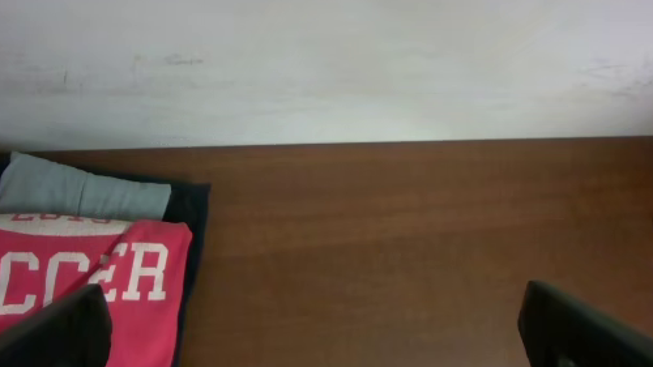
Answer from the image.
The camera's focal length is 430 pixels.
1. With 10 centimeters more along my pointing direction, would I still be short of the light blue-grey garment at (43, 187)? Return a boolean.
True
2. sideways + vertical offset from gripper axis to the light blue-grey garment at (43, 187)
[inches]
Aligning the claw with the light blue-grey garment at (43, 187) in the tool frame takes 10.2 inches to the left and 5.1 inches down.
